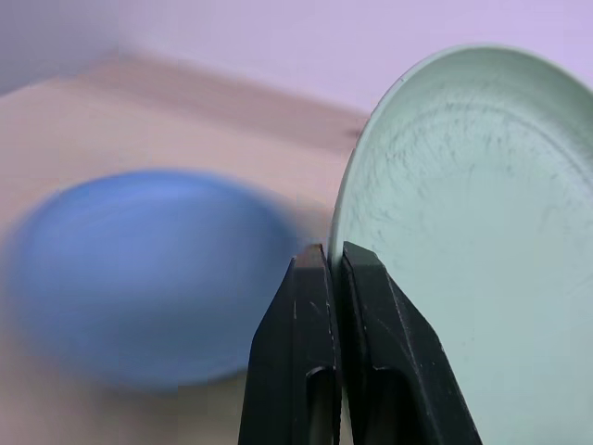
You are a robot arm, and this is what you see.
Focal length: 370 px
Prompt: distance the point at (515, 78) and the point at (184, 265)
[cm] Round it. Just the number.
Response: 21

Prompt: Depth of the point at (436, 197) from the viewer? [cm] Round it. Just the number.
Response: 13

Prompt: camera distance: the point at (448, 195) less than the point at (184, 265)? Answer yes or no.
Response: yes

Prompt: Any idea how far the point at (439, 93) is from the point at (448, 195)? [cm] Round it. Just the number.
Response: 4

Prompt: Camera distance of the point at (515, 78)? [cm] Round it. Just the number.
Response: 15

